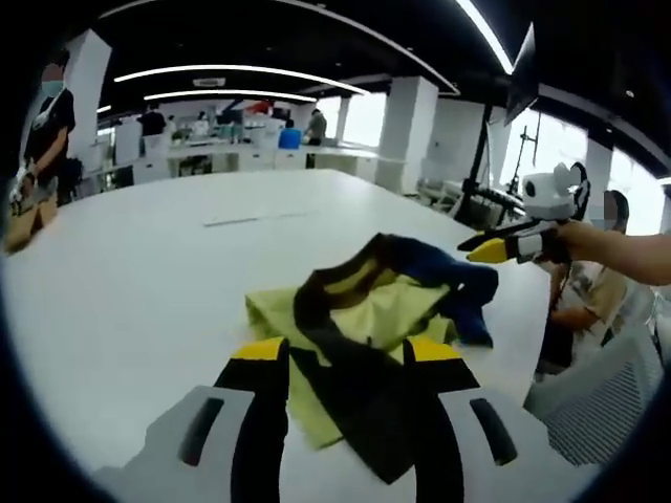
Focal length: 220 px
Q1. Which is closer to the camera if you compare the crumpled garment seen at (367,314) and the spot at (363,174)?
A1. The crumpled garment seen at (367,314).

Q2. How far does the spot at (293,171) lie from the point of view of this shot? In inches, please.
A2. 41.2 inches.

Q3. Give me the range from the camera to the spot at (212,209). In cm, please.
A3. 48.8 centimeters.

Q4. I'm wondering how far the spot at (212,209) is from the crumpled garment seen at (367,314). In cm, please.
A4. 47.9 centimeters.

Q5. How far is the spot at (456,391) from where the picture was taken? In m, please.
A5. 0.061 meters.

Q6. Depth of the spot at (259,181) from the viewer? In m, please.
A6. 0.779 meters.

